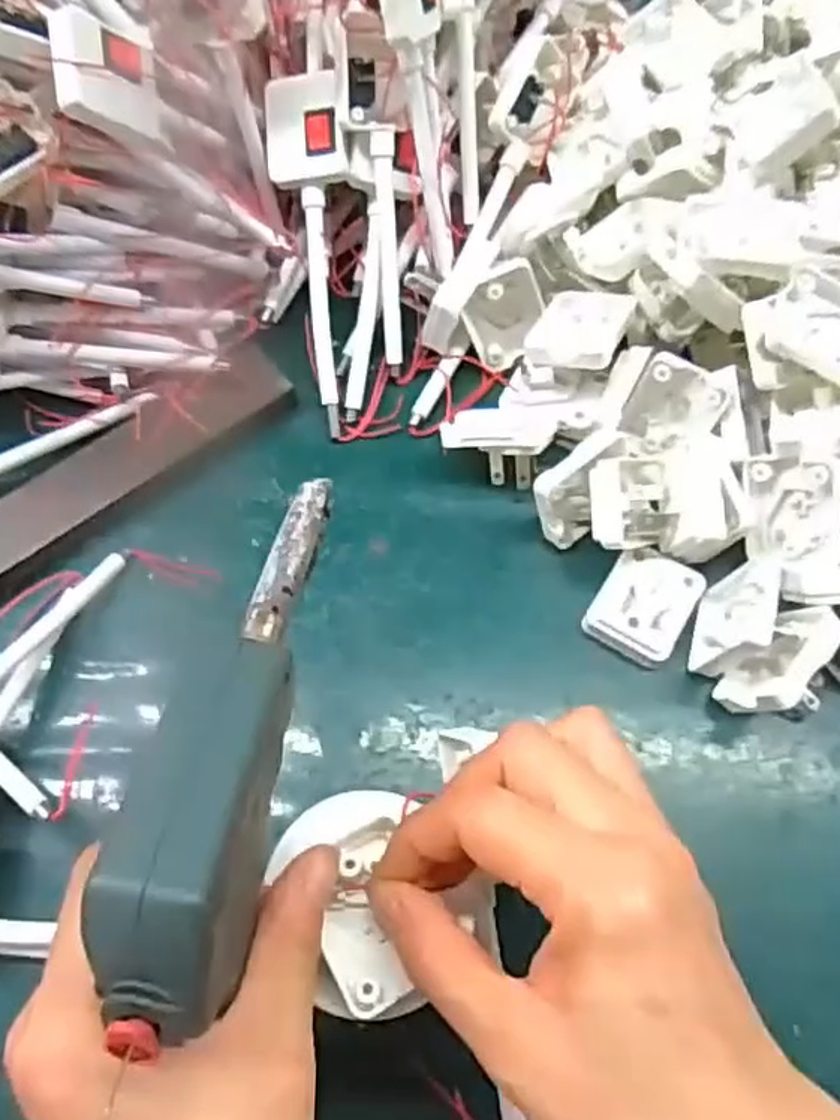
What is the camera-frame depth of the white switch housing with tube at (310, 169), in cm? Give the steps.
Edge pixels: (317, 71), (331, 436)
Actual size parallel to the image plane ~ 17.3 cm
Size in pixels = sqrt((331 - 317)**2 + (436 - 71)**2) = 365 px
Focal length ~ 880 px
Distance = focal length * actual size / size in pixels = 880 * 17.3 / 365 = 41.7 cm
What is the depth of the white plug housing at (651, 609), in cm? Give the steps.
Edge pixels: (667, 558), (617, 652)
Actual size parallel to the image plane ~ 4.6 cm
Size in pixels = sqrt((667 - 617)**2 + (652 - 558)**2) = 106 px
Distance = focal length * actual size / size in pixels = 880 * 4.6 / 106 = 38.2 cm
